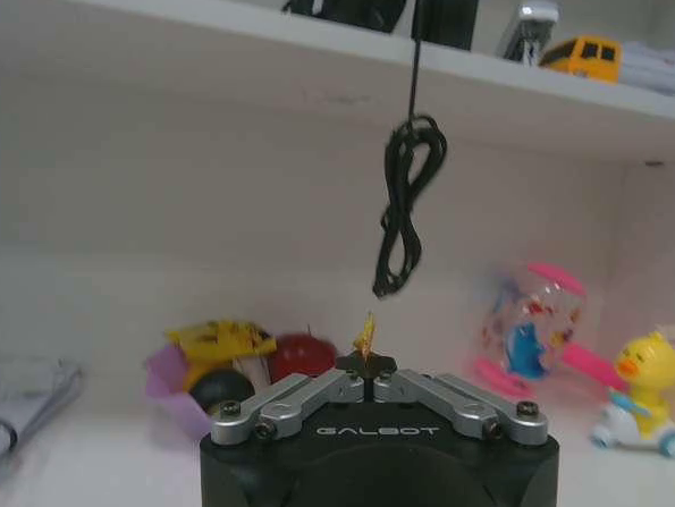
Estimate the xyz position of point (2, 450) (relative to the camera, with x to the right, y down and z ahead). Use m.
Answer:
(-0.242, 0.143, 0.318)

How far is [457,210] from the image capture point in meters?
0.598

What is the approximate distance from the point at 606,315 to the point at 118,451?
677 millimetres

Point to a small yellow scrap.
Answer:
(366, 330)

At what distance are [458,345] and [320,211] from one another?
0.276m

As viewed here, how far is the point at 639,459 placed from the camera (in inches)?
17.02

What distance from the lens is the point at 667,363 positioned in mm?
437

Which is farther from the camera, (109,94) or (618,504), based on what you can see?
(109,94)

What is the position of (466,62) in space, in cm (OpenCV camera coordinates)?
(9.4, -13.9, 32.5)

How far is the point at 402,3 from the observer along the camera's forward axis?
332mm

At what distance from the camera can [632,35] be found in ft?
2.084

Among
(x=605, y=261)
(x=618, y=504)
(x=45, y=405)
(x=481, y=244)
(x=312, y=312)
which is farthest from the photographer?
(x=605, y=261)

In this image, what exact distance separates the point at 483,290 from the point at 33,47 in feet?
1.862

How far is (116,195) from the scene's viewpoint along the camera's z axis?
49.6 centimetres

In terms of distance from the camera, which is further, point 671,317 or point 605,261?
point 605,261

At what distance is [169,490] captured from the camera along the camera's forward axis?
1.078 ft

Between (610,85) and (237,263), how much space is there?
1.360 ft

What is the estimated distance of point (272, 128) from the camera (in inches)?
20.71
